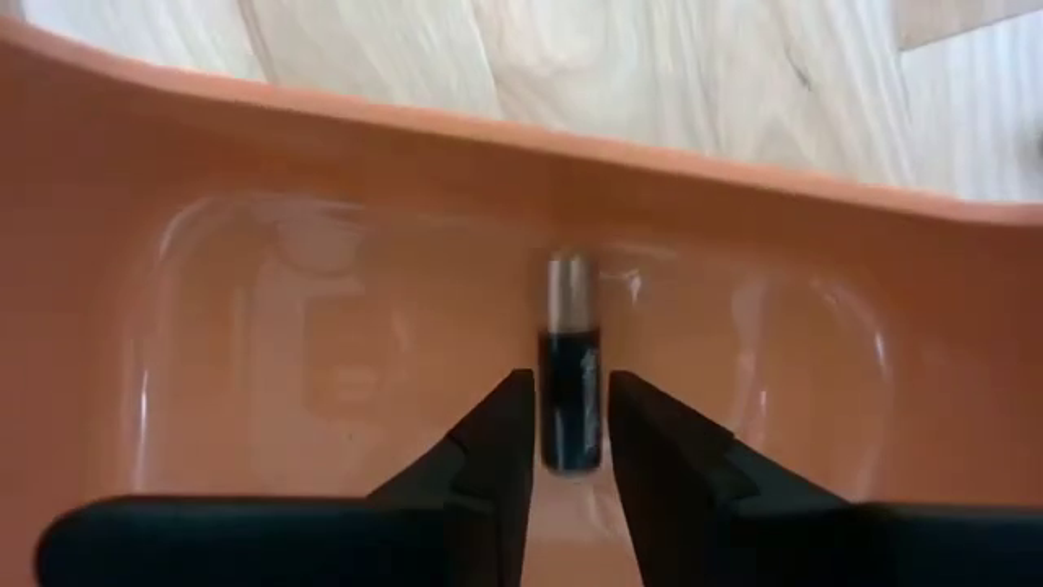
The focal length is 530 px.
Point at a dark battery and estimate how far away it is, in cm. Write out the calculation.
Location: (569, 353)
Endpoints: (567, 255), (572, 475)
Apparent size = √((572 − 567)² + (475 − 255)²) = 220 px
Actual size ≈ 4.9 cm
Depth = focal length × actual size / apparent size = 530 × 4.9 / 220 = 11.8 cm
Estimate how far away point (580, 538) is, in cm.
13.1
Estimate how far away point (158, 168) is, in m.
0.118
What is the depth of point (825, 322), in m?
0.127
